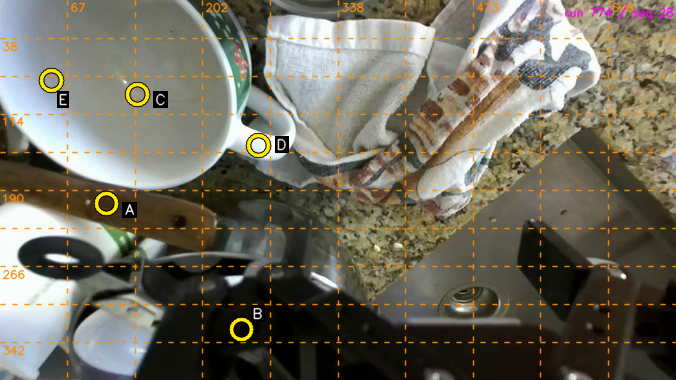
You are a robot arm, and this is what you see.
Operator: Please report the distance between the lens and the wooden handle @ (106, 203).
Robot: 214 mm.
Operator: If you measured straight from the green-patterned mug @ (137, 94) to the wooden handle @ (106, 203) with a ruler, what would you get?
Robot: 88 mm.
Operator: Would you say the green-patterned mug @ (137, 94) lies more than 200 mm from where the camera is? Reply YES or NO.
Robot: YES.
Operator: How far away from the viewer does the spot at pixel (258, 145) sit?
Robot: 225 mm.
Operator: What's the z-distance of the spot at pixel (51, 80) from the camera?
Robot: 218 mm.
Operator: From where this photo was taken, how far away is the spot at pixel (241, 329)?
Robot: 113 mm.
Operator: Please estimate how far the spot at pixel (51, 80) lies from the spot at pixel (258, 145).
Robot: 120 mm.
